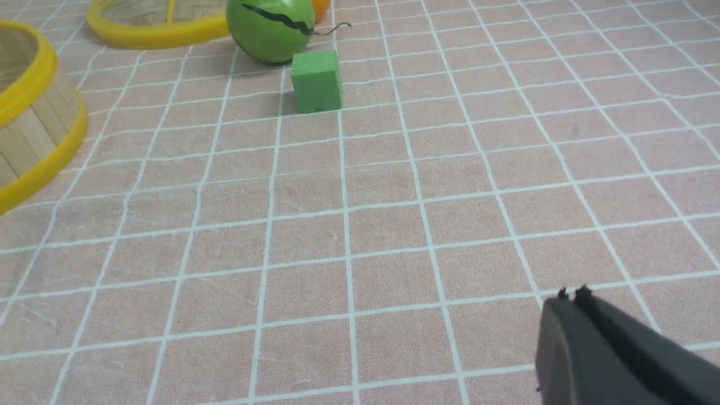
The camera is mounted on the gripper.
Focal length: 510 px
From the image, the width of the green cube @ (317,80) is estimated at 3.7 centimeters.
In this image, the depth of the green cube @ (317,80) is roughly 38.9 centimeters.
